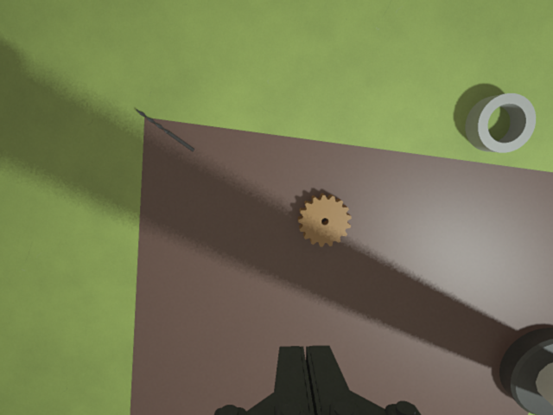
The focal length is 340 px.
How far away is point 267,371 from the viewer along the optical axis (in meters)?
0.347

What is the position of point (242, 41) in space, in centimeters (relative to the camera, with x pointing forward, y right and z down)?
(28.2, -2.9, -14.0)

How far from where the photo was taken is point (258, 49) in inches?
11.16

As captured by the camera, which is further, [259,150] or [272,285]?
[272,285]

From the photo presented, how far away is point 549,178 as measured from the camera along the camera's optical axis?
0.309 metres

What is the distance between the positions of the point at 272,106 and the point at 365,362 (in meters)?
0.271

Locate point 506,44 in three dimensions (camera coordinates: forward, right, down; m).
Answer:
(0.285, 0.195, -0.138)

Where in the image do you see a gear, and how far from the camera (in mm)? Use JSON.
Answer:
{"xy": [329, 226], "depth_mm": 304}

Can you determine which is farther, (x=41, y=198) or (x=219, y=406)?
(x=219, y=406)

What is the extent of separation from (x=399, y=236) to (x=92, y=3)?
1.094 ft

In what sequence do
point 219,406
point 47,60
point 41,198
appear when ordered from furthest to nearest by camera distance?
point 219,406, point 41,198, point 47,60

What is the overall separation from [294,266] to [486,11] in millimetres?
274

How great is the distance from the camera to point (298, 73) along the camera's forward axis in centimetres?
28.8

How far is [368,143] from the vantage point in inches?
11.83

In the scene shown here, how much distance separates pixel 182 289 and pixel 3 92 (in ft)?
0.762

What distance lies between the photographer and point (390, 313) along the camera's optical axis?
0.335 m

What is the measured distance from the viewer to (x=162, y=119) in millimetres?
294

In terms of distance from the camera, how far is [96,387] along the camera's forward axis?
350mm
